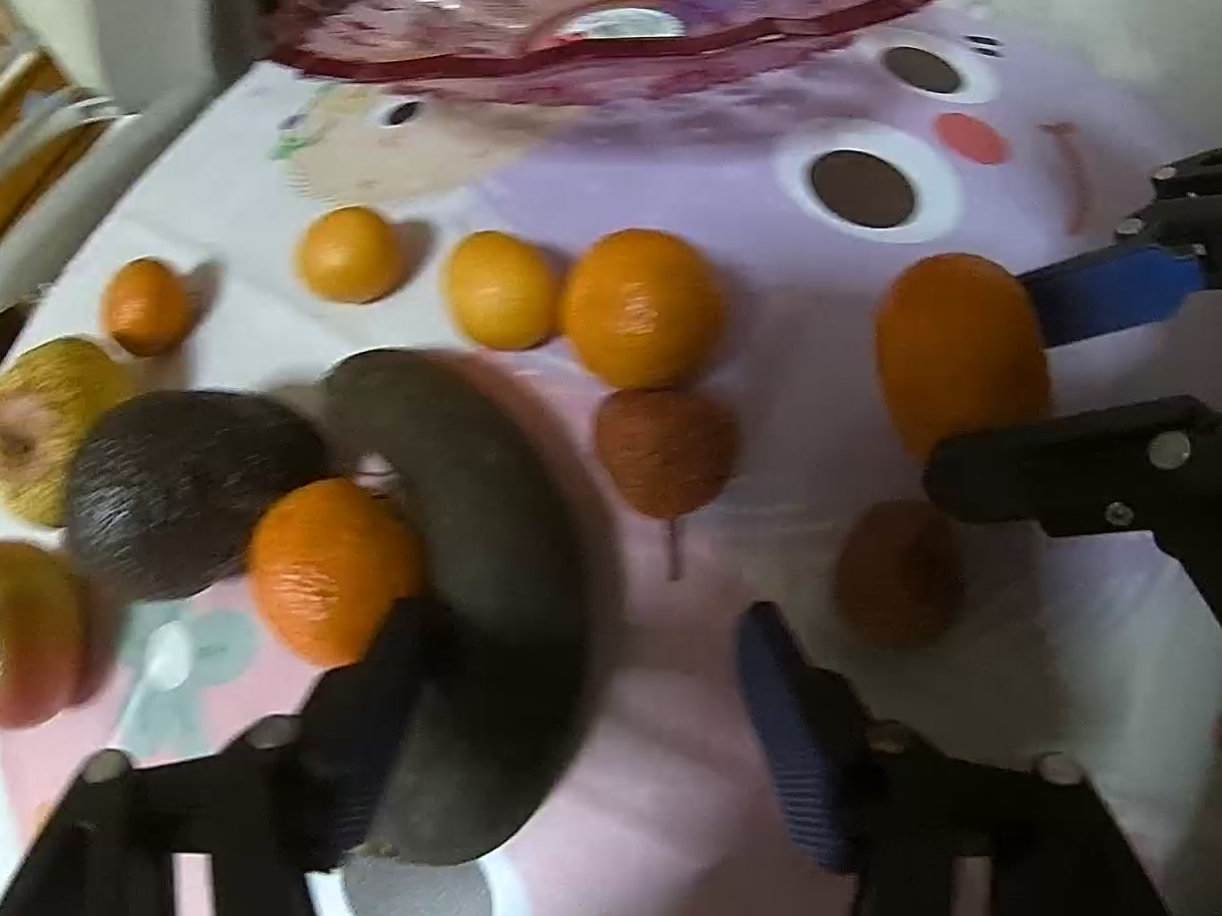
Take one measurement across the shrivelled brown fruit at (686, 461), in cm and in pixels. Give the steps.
Physical span ≈ 2.9 cm
Edge pixels: (624, 499), (737, 430)
Span in the image = √((737 − 624)² + (499 − 430)²) = 132 px
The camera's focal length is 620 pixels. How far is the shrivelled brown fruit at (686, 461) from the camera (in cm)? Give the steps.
Depth = focal length × physical span / span in the image = 620 × 2.9 / 132 = 13.6 cm
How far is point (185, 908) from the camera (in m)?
0.120
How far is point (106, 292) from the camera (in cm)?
18.2
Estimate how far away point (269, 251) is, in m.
0.214
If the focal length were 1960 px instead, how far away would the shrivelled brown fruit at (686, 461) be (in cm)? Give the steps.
Depth = focal length × physical span / span in the image = 1960 × 2.9 / 132 = 43.1 cm
